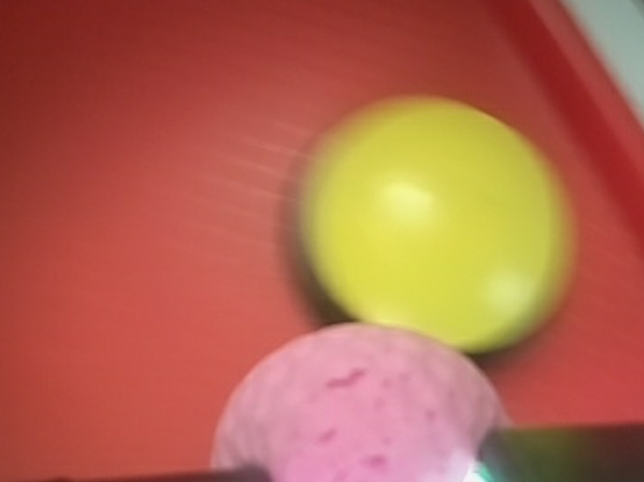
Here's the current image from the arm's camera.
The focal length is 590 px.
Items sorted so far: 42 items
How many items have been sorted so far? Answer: 42 items
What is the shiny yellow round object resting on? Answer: A red surface
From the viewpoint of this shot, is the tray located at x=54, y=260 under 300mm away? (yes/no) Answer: Yes.
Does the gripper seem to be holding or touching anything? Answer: Possibly the pink speckled object between its jaws
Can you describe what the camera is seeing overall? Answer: A shiny, yellow-green round object sits on a red surface with a raised edge at the upper right. In front of it, at the bottom of the view, is a rounded pink object with darker pink marks, with dark gripper parts on either side. The picture is rather blurry.
